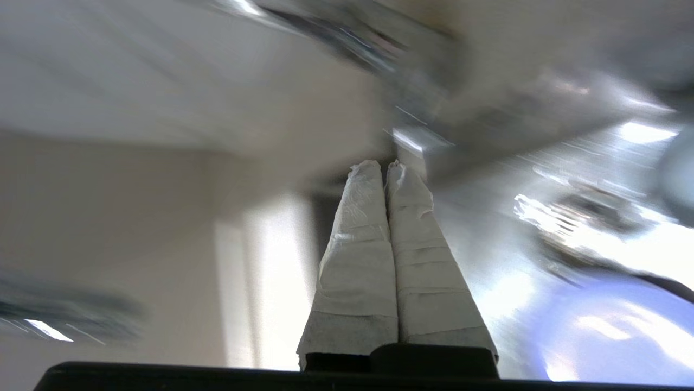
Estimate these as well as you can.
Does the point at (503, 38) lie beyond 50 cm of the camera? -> no
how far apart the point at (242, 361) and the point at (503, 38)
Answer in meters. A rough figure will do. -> ~0.58 m
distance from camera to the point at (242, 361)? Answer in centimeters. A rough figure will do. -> It's roughly 58 cm from the lens.
